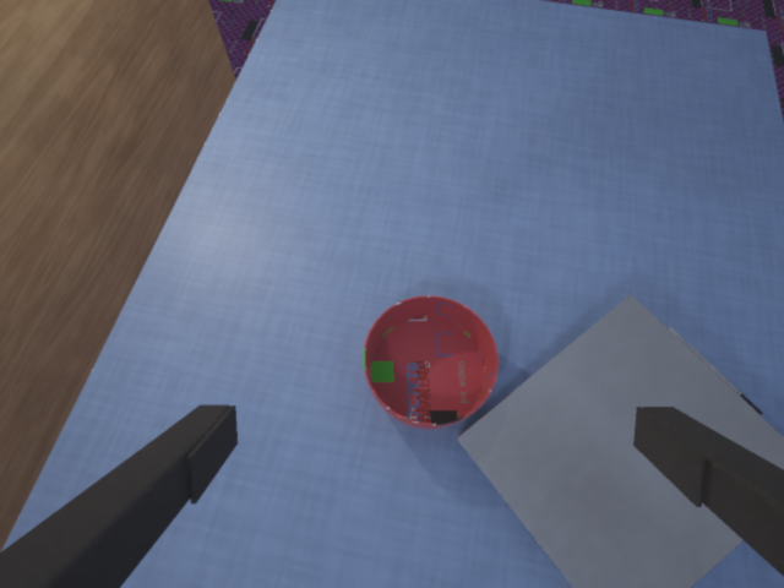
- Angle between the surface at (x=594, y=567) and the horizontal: 12°
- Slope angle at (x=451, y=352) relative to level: 0°
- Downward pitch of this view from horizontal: 64°
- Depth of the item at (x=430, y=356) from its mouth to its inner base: 31 mm
